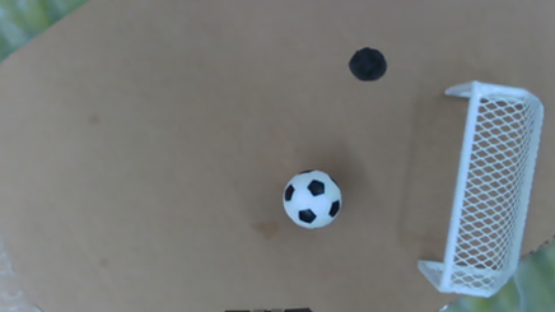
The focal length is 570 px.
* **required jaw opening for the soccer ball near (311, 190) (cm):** 3.3
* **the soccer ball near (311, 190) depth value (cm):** 33.7
